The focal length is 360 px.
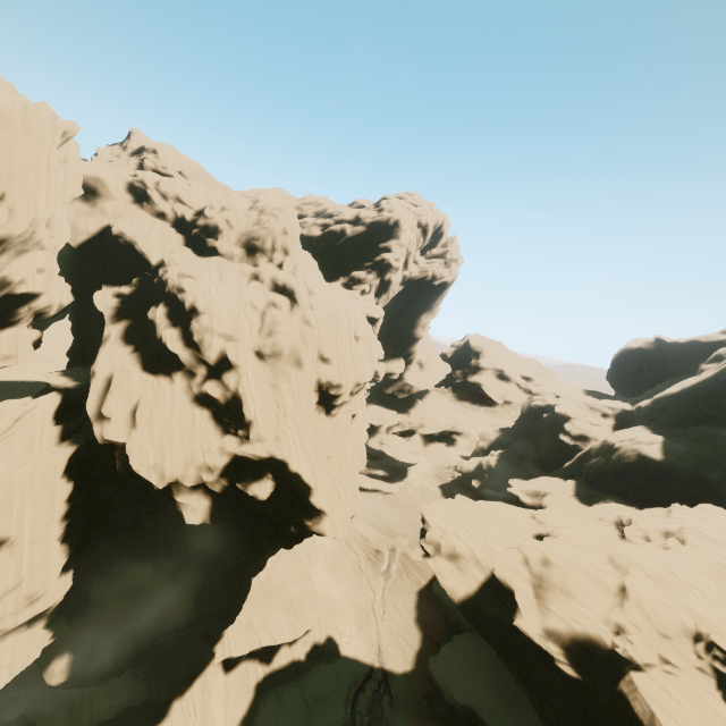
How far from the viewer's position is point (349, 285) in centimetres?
5091

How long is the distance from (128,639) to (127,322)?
983 inches

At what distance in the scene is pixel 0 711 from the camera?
2361 centimetres

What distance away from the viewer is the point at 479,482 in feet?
190

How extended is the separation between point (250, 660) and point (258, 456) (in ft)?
66.8

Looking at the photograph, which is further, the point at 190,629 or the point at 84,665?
the point at 190,629

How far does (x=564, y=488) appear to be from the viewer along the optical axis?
44156 mm

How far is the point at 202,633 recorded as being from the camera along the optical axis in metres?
31.4

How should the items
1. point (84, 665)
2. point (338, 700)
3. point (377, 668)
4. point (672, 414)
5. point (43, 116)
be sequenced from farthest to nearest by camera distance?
point (672, 414) > point (377, 668) > point (338, 700) > point (43, 116) > point (84, 665)

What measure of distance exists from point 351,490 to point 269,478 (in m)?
9.77

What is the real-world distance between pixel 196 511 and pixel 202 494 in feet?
3.83

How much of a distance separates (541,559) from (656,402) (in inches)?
1474

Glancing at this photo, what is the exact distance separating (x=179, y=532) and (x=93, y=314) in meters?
22.8

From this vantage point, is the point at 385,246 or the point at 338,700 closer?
the point at 338,700

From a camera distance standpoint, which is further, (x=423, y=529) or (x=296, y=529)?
(x=423, y=529)

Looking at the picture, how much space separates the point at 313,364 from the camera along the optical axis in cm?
3434

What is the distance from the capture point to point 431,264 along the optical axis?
202 feet

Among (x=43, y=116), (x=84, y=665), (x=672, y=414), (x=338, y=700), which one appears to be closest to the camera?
(x=84, y=665)

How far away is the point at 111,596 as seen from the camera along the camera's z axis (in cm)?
2461

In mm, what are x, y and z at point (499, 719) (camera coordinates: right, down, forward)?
(10714, 27964, 28453)

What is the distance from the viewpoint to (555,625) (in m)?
22.1

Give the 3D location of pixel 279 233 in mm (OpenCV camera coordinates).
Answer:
(-9589, -14939, 41750)

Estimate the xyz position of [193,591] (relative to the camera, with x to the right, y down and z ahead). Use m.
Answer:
(-12.95, 17.45, 27.72)
